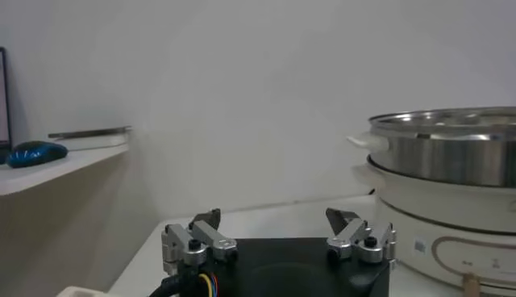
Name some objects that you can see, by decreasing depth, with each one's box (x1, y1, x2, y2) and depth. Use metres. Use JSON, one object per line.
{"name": "black monitor", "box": [0, 47, 11, 164], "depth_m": 0.606}
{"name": "blue computer mouse", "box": [6, 141, 68, 168], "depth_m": 0.424}
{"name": "white electric steamer pot", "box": [348, 107, 516, 296], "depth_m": 0.331}

